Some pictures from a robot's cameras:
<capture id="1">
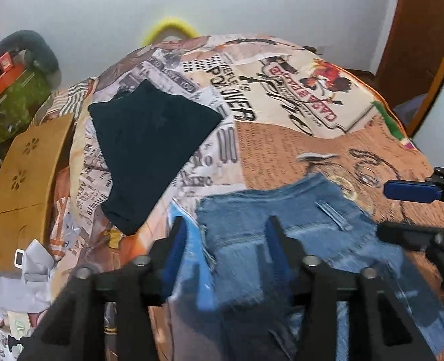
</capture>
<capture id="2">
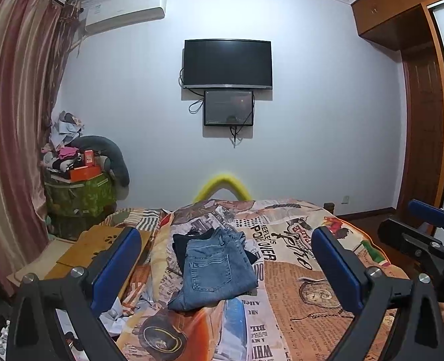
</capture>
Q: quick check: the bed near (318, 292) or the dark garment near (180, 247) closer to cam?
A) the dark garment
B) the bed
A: B) the bed
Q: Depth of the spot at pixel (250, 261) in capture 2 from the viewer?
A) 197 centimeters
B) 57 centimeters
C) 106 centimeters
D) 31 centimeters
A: B) 57 centimeters
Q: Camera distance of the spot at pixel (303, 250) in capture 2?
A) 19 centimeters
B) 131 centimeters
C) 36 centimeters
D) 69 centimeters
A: D) 69 centimeters
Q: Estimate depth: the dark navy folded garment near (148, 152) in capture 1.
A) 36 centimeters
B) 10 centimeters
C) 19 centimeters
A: A) 36 centimeters
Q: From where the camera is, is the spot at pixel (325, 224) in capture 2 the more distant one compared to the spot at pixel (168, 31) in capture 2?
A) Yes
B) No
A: B) No
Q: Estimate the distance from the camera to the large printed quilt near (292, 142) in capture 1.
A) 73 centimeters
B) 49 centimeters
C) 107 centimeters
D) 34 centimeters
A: D) 34 centimeters
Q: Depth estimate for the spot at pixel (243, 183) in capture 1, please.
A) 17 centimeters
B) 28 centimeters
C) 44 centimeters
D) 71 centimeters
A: B) 28 centimeters
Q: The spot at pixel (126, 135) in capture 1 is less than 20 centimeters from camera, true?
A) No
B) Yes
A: A) No
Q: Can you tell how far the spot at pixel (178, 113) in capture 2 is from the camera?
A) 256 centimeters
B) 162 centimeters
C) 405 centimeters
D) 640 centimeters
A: B) 162 centimeters
